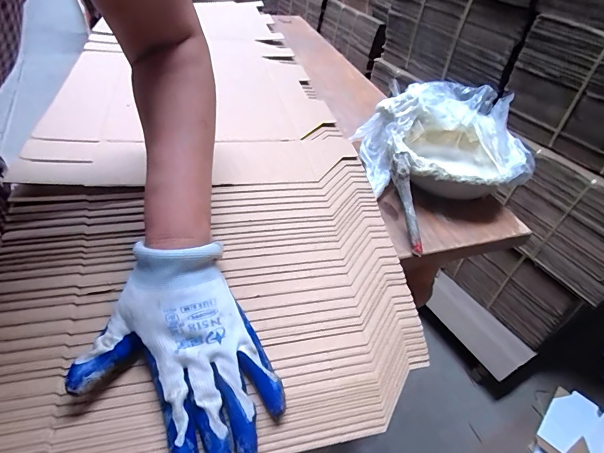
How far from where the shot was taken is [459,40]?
1089mm

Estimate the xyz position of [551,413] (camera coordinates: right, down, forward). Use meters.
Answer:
(0.667, 0.499, 0.987)

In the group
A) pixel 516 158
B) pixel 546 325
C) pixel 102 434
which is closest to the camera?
pixel 102 434

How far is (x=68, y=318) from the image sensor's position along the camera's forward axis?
0.330m

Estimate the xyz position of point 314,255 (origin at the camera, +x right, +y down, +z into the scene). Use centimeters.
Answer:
(1.4, 3.2, 41.3)

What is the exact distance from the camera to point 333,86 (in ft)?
2.967

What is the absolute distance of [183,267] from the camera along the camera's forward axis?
320 millimetres

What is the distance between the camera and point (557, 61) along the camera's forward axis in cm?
87.2

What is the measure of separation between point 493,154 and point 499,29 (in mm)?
612

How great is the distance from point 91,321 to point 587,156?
3.505ft

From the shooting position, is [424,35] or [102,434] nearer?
[102,434]

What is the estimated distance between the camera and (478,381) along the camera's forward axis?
118.7 centimetres

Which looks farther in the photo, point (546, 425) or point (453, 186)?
point (546, 425)

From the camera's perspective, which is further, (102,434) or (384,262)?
(384,262)

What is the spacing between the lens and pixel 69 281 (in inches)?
13.81

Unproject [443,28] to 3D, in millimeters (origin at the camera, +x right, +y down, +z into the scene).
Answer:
(430, -600, 1120)

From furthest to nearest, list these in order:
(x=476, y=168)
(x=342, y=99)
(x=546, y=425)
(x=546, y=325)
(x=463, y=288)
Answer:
(x=463, y=288) → (x=546, y=325) → (x=546, y=425) → (x=342, y=99) → (x=476, y=168)

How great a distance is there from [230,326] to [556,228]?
100.0 cm

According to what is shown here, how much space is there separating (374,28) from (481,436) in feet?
5.871

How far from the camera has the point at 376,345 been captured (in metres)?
0.367

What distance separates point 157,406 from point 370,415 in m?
0.182

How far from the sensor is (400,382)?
1.179 feet

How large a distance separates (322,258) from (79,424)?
260 millimetres
